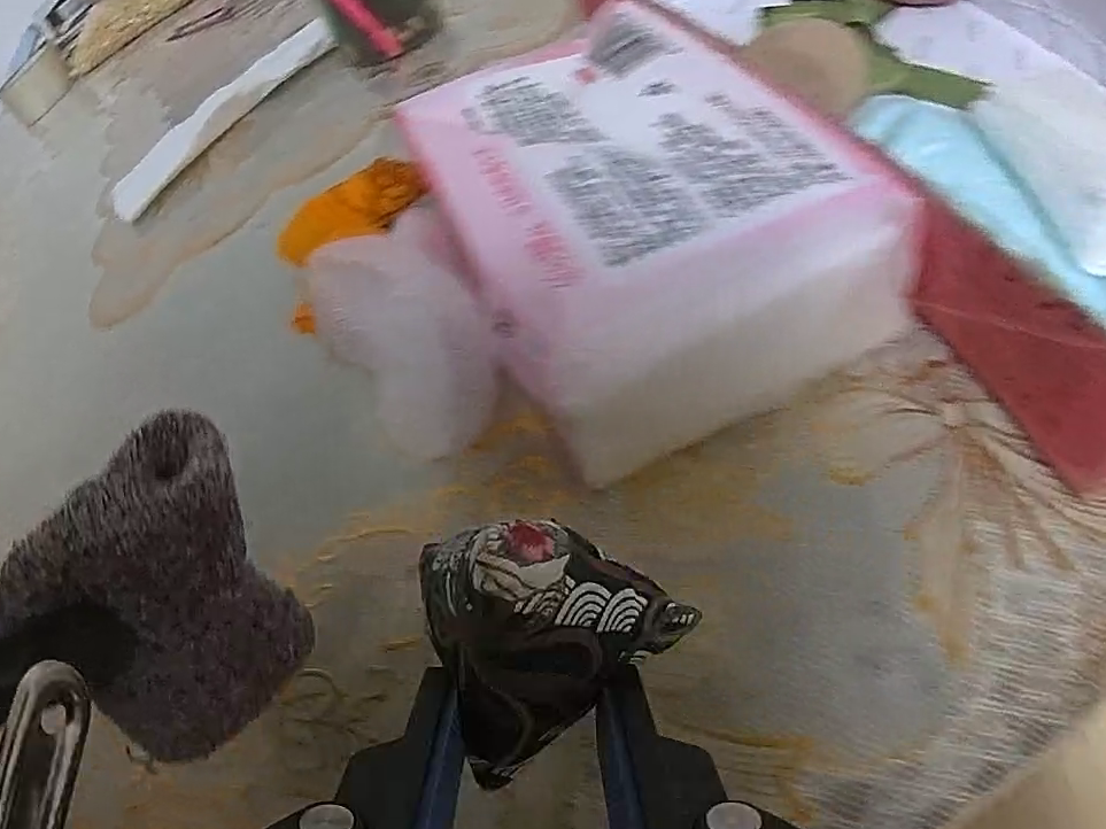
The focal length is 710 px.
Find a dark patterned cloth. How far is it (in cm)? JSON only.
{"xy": [531, 618], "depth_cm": 10.2}
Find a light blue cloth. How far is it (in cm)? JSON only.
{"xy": [933, 141], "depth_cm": 15.9}
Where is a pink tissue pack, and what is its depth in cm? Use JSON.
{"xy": [678, 245], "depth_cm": 13.5}
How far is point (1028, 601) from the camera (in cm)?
13.9
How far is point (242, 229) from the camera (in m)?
0.291
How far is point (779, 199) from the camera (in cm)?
13.3
